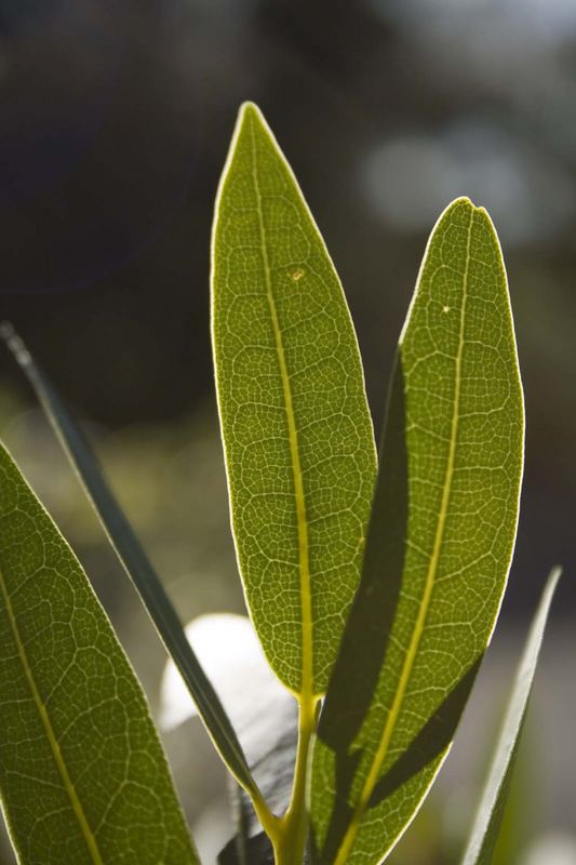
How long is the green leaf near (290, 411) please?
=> 73 mm.
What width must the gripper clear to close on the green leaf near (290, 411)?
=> 18 mm.
